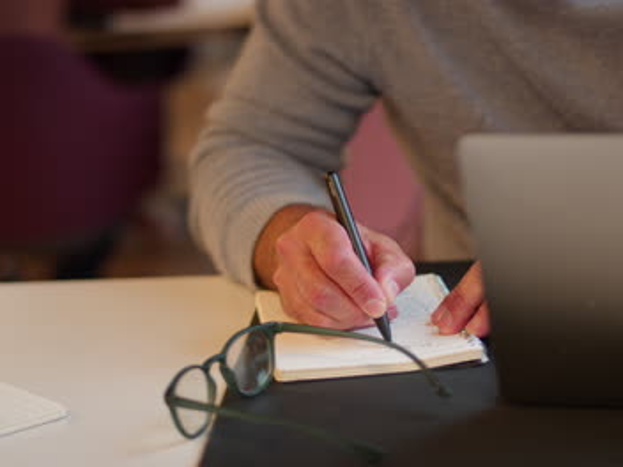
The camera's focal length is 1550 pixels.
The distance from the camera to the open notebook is 1.11 m.
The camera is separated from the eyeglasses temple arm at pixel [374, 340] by 1.09 m.
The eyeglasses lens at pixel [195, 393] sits 1.04 m from the camera.
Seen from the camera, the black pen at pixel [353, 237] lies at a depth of 1.17 m.
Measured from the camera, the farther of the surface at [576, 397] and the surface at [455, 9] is the surface at [455, 9].
